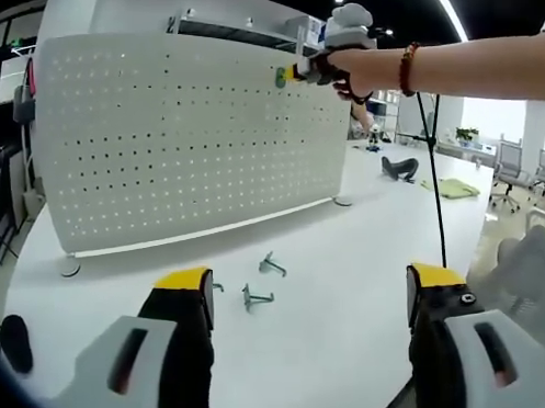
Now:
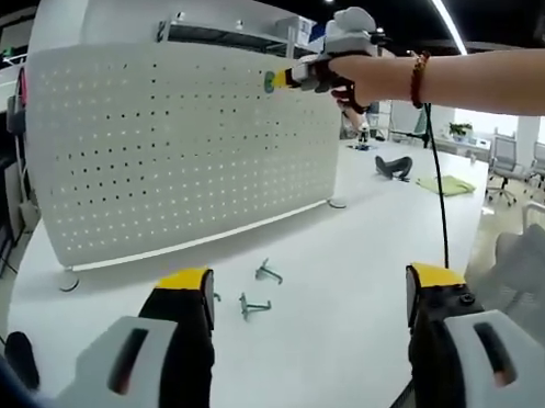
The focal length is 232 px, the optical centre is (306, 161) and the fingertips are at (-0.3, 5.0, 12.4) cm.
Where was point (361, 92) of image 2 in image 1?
[357, 83]
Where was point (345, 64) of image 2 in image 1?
[343, 57]
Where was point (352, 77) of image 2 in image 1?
[349, 69]
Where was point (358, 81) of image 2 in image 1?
[353, 73]
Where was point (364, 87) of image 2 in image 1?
[360, 78]
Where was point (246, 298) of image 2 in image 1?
[249, 289]
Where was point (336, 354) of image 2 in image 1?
[337, 350]
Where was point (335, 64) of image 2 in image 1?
[333, 57]
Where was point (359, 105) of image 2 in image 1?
[356, 96]
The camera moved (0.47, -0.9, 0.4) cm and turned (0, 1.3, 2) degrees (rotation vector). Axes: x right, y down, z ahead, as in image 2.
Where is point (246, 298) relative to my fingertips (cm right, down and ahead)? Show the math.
Same point in image 1: (249, 289)
Lens distortion: too large to triangulate
Depth by eye: about 29.3 cm
Right of the camera: about -8.8 cm
Down from the camera: about 20.4 cm
From the fingertips = (right, down, depth) - fingertips = (-8.8, 20.4, 29.3) - (-0.3, 5.0, 12.4) = (-8.5, 15.4, 16.9) cm
Between the fingers? no
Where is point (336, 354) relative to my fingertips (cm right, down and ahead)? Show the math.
Same point in image 1: (337, 350)
Lens distortion: too large to triangulate
Depth by eye: about 20.5 cm
Right of the camera: about 3.6 cm
Down from the camera: about 23.3 cm
From the fingertips = (right, down, depth) - fingertips = (3.6, 23.3, 20.5) - (-0.3, 5.0, 12.4) = (3.9, 18.3, 8.1) cm
Between the fingers? no
